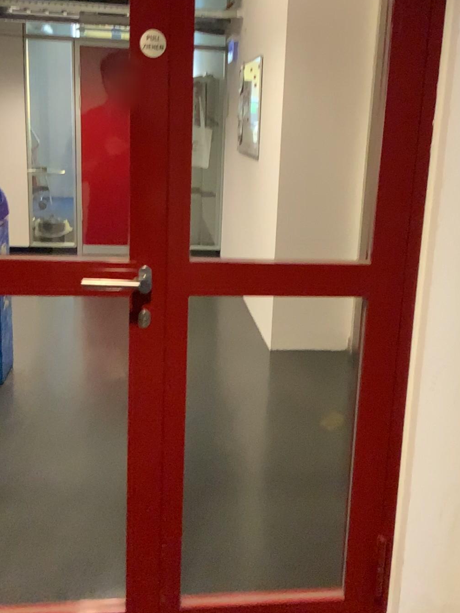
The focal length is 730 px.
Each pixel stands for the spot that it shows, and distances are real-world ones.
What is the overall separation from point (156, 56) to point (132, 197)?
34 centimetres

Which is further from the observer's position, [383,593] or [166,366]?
[383,593]

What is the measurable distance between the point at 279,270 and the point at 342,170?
271cm

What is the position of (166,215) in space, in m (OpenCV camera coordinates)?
(-0.16, -0.23, 1.81)

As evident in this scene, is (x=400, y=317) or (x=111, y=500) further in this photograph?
(x=111, y=500)

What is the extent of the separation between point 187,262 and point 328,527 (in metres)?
1.32

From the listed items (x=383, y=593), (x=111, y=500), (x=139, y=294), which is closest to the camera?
(x=139, y=294)

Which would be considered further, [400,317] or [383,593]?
[383,593]

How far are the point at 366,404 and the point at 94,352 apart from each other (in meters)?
2.80

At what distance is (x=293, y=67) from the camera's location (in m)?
4.39

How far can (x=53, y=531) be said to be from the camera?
2.64m

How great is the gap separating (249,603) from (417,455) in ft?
2.15

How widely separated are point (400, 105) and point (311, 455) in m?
1.90

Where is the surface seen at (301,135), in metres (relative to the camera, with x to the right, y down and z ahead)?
(0.44, -1.05, 4.49)

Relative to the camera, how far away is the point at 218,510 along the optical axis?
2.82 meters

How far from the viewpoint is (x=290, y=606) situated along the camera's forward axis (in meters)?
2.14

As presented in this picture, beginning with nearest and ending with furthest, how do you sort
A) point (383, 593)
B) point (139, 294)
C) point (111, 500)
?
point (139, 294), point (383, 593), point (111, 500)

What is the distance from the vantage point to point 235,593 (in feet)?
7.13

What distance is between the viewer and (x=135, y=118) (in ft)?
5.75

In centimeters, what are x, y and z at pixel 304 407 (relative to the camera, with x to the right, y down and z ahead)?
(39, 53, 382)

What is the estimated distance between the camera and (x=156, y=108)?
1731mm

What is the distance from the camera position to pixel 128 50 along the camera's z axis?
1706mm

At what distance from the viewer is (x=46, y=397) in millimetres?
3861
